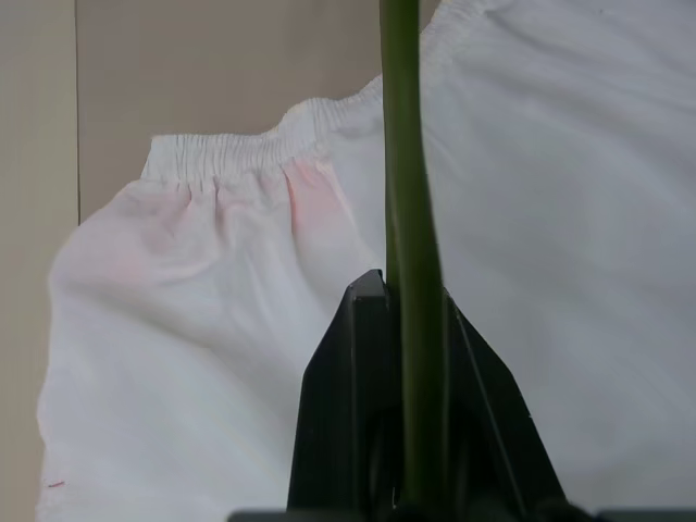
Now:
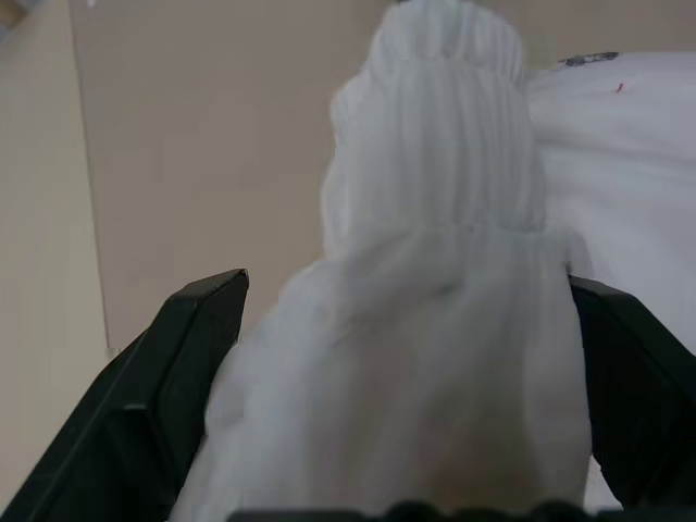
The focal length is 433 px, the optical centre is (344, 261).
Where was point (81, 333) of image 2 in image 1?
[60, 200]
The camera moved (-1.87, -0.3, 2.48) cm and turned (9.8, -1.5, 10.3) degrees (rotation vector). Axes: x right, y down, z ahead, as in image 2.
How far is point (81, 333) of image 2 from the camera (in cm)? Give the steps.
Match in image 1: (60, 200)
Lens distortion: small
Without the rotation = (60, 200) rotated by (-9.8, 1.5, -10.3) degrees = (76, 324)
Parallax in y = 324 - 333 = -9 px, too small to triangulate
Depth ≈ 29.5 cm
